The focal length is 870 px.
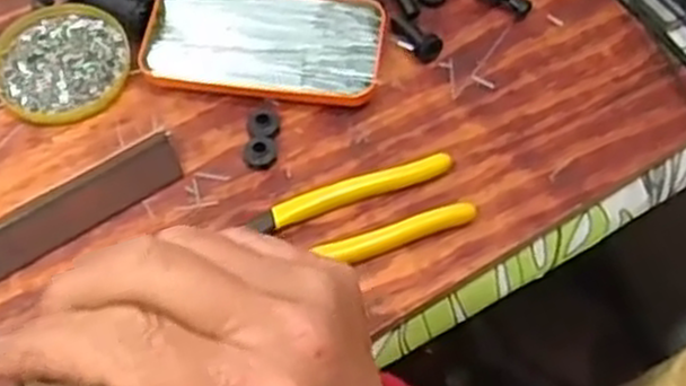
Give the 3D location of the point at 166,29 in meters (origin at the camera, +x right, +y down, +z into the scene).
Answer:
(-0.112, -0.103, 0.541)

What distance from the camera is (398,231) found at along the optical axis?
48.4 centimetres

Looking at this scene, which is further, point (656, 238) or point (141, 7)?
point (656, 238)

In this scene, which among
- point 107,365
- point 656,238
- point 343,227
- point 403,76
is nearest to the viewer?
point 107,365

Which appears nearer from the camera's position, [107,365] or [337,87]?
[107,365]

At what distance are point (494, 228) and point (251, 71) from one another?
0.572 ft

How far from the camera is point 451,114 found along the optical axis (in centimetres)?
52.6

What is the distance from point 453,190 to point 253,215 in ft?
0.378

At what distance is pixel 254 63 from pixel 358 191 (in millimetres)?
109

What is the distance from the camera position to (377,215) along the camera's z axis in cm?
49.3

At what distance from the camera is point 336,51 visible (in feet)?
1.725

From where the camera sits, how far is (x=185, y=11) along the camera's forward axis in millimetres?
546

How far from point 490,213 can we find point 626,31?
165 millimetres

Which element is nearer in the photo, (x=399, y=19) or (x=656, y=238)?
(x=399, y=19)

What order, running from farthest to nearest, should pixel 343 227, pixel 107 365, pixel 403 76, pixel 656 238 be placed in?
pixel 656 238 → pixel 403 76 → pixel 343 227 → pixel 107 365

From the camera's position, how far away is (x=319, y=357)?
0.241 metres

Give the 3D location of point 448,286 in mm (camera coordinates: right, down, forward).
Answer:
(57, 50, 473)

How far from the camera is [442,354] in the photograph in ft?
3.964

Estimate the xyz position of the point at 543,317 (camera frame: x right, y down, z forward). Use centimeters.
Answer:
(27.0, 16.7, 118.9)

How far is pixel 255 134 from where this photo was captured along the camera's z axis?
19.93 inches

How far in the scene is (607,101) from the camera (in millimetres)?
532

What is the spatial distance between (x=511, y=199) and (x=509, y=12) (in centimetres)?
13.7

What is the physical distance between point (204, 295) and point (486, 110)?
32.2 centimetres
